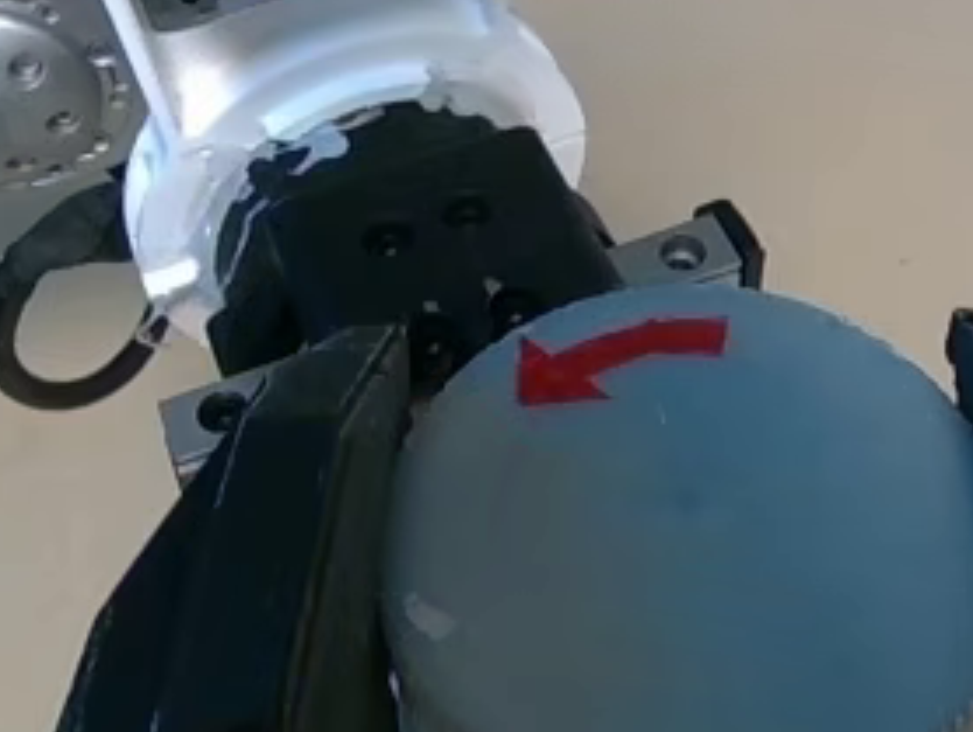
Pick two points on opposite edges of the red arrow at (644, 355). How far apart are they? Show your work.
Actual span ~ 1.8 cm
Endpoints: (517, 377), (727, 342)
Apparent span = sqrt((727 - 517)**2 + (377 - 342)**2) = 213 px
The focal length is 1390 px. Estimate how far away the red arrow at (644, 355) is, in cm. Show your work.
Depth = focal length * actual span / apparent span = 1390 * 1.8 / 213 = 11.7 cm
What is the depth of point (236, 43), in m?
0.176
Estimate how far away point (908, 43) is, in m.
0.487
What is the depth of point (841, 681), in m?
0.095
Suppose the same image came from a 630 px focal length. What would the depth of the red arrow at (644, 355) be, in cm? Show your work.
Depth = focal length * actual span / apparent span = 630 * 1.8 / 213 = 5.3 cm
